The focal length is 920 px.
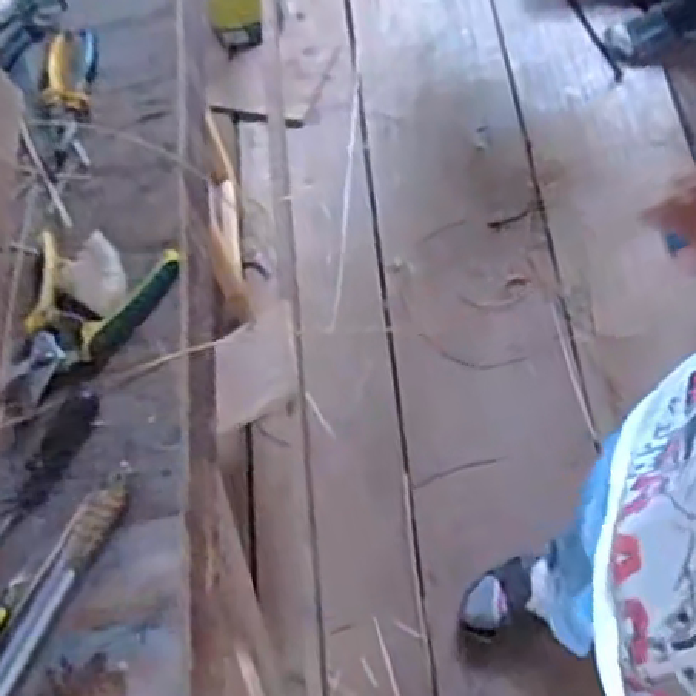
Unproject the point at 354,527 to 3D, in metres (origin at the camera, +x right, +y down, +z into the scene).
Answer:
(0.013, 0.272, 1.399)

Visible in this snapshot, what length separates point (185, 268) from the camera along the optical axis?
0.825 m

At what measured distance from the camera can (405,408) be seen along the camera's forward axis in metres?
1.473

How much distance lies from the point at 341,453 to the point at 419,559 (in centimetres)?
20.7

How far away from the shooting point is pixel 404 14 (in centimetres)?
175.0

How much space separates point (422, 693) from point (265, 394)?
47.2cm

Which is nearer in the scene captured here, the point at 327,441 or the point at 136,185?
the point at 136,185

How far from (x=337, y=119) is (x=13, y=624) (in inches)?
45.91

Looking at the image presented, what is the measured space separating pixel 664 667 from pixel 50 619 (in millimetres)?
482

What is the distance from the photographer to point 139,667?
672mm

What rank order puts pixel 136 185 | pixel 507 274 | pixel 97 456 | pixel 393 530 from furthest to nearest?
pixel 507 274
pixel 393 530
pixel 136 185
pixel 97 456

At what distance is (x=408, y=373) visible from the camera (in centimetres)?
150.2

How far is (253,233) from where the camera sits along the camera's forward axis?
5.358 feet

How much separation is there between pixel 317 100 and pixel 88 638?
1195mm

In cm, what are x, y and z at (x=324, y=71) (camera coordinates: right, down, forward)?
(-3.9, -50.1, 168.9)

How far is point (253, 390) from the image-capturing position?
51.30 inches

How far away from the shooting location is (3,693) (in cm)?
68.1

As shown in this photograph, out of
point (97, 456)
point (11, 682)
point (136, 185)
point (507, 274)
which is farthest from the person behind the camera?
point (507, 274)

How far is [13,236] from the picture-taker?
0.881 meters

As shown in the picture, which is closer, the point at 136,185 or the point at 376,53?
the point at 136,185

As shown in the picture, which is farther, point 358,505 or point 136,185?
point 358,505

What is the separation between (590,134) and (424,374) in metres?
0.557

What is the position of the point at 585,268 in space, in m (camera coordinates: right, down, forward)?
(0.398, -0.132, 1.505)
